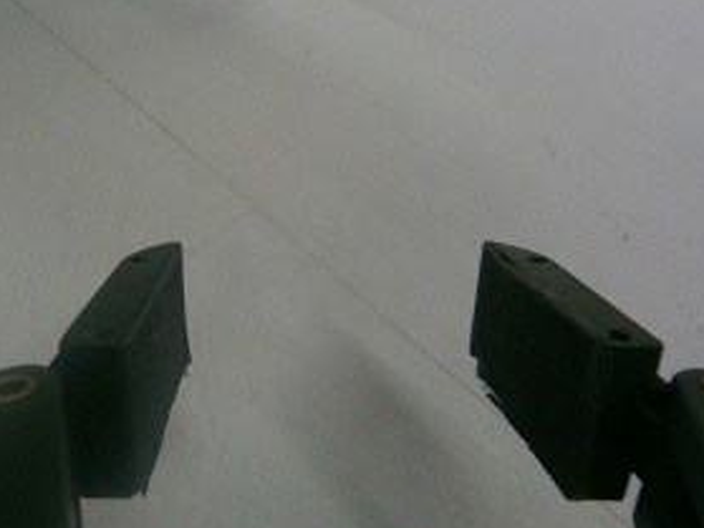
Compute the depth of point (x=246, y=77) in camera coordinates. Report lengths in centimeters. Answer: roughly 19.5 cm
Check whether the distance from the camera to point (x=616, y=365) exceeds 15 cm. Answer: no
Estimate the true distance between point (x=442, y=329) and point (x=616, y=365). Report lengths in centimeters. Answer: roughly 7.8 cm
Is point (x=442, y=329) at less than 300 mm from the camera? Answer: yes
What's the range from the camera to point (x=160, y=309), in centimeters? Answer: roughly 8.2 cm
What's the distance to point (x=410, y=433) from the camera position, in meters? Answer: roughly 0.134 m
